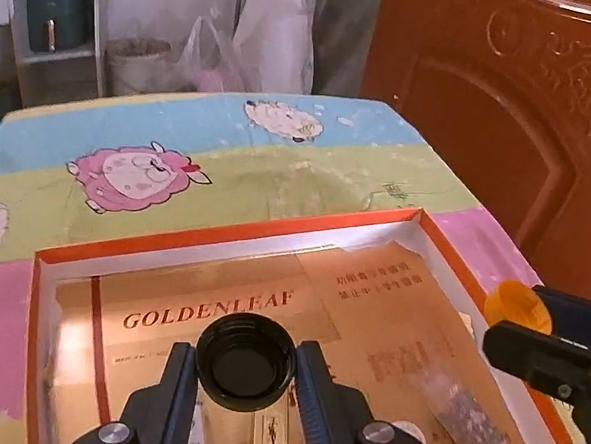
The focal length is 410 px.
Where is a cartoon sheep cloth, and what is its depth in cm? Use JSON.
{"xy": [145, 174], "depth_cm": 37.5}
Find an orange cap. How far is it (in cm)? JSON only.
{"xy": [511, 302], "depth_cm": 13.5}
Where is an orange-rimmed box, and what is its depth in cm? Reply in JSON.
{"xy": [225, 243], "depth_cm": 29.0}
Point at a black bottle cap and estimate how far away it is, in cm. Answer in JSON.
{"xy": [246, 368], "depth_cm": 12.7}
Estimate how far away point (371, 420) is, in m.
0.085
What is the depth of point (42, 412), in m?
0.192
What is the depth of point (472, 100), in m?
0.665
